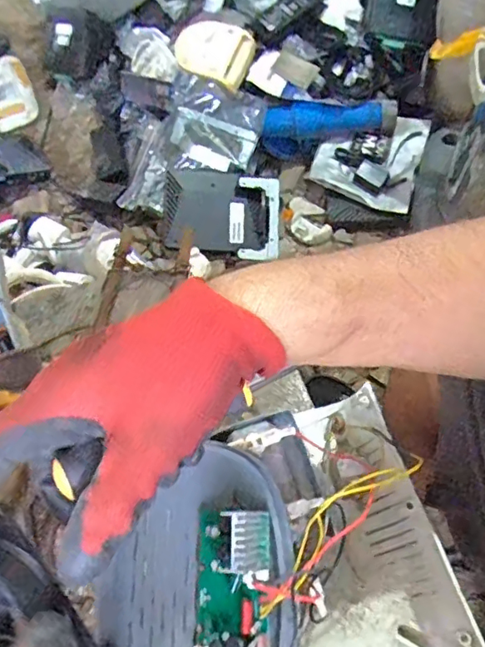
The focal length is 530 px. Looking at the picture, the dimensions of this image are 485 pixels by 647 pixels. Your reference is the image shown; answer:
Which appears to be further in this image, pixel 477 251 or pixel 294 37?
pixel 294 37

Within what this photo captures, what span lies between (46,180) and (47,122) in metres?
0.15

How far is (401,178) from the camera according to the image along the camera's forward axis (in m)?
1.01

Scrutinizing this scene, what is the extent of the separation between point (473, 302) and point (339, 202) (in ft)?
2.64

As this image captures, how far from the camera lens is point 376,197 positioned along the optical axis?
3.270 feet

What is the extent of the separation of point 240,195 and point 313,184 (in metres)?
0.17

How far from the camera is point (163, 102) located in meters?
1.08

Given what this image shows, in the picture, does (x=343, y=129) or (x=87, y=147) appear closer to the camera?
(x=343, y=129)

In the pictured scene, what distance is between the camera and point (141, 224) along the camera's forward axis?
1.04m

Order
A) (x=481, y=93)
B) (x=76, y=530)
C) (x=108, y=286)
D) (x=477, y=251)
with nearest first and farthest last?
1. (x=76, y=530)
2. (x=477, y=251)
3. (x=108, y=286)
4. (x=481, y=93)

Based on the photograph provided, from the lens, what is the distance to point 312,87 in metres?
1.05

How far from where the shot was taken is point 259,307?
244 millimetres

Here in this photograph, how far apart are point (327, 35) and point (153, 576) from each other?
3.343 feet

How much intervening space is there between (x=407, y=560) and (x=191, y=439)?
267 mm

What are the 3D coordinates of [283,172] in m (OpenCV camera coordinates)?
(0.082, -0.303, 1.064)

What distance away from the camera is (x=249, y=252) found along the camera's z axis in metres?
0.97

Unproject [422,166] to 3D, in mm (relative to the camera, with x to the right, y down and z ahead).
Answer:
(334, -291, 980)

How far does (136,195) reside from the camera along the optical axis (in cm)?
102.6

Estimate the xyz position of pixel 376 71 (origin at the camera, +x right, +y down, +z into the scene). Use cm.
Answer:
(26.1, -49.0, 103.5)

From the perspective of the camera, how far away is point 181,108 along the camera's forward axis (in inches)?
41.06

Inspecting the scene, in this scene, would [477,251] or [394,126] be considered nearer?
[477,251]

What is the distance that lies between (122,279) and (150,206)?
486 mm

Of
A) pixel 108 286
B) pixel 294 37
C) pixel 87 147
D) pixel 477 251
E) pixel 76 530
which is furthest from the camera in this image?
pixel 87 147
